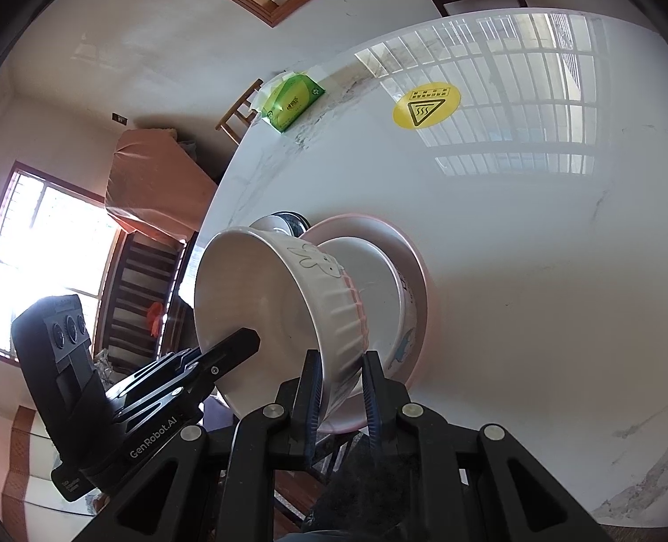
the spot at (313, 110) depth (inches): 18.7
closer: the spot at (251, 149) or the spot at (120, 312): spot at (251, 149)
the spot at (233, 204) vs the spot at (167, 156) nearer: spot at (233, 204)
estimated depth of the spot at (524, 423) (inches): 5.1
camera-to-spot at (250, 123) distance (inches): 53.6
estimated 3D distance, the spot at (313, 110) to the spot at (251, 149) (inches): 8.7
range the spot at (120, 312) to the spot at (250, 123) (inches): 90.9
